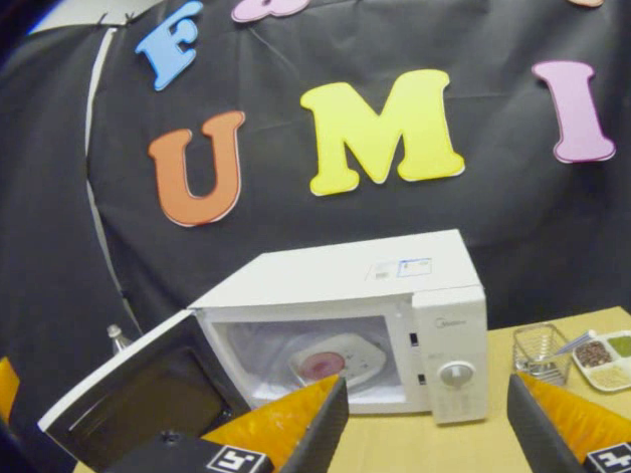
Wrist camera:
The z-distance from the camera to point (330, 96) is 71.2cm.
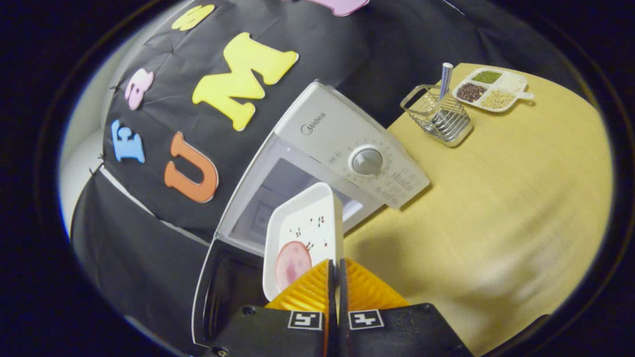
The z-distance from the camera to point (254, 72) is 50.0cm.
